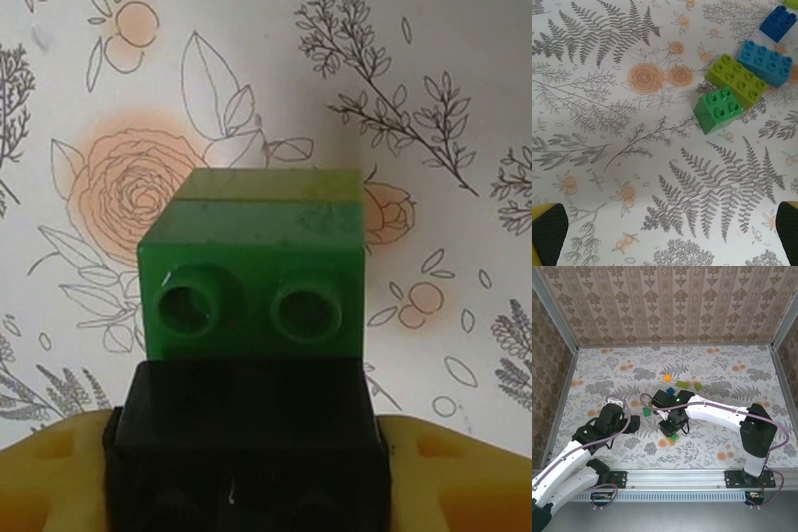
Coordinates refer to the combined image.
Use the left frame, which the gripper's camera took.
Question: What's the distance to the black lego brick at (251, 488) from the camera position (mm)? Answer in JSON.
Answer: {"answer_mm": 76}

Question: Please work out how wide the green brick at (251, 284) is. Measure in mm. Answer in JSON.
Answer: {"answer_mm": 31}

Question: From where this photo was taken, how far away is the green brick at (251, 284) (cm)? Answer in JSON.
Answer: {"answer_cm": 9.5}

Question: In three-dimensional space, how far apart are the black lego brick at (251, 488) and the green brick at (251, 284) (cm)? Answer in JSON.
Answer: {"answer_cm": 2.8}

